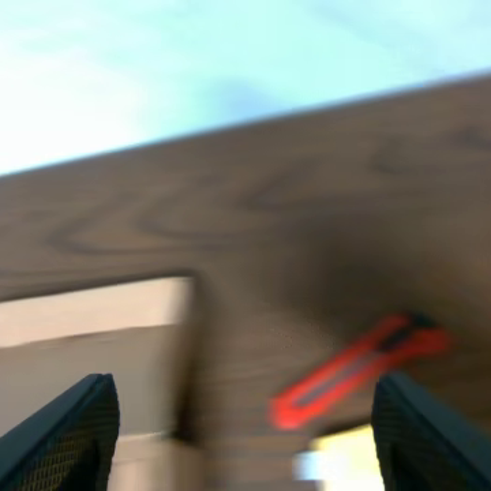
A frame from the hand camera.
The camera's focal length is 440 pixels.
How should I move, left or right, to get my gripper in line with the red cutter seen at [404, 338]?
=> right
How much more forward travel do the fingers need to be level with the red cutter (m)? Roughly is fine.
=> approx. 0.22 m
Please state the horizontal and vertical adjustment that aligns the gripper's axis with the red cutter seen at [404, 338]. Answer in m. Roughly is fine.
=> right 0.13 m; down 0.15 m
